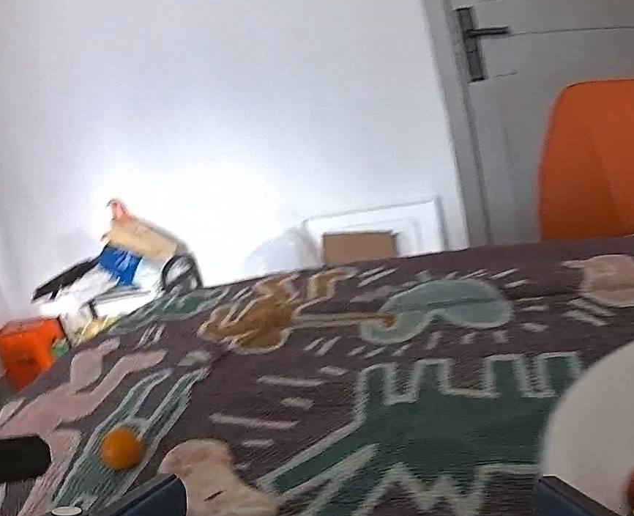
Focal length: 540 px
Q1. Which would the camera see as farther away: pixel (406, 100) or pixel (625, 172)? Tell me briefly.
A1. Looks like pixel (406, 100).

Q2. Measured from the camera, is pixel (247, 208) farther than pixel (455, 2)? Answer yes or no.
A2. Yes

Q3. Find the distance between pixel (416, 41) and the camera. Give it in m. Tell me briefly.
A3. 1.59 m.

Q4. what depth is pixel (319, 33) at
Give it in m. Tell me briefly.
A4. 1.68 m.

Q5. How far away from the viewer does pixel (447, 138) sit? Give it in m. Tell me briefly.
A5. 1.66 m from the camera.

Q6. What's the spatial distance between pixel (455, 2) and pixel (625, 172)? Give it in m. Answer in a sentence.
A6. It's about 1.07 m.

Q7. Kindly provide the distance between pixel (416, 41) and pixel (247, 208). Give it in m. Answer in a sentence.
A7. My estimate is 0.82 m.

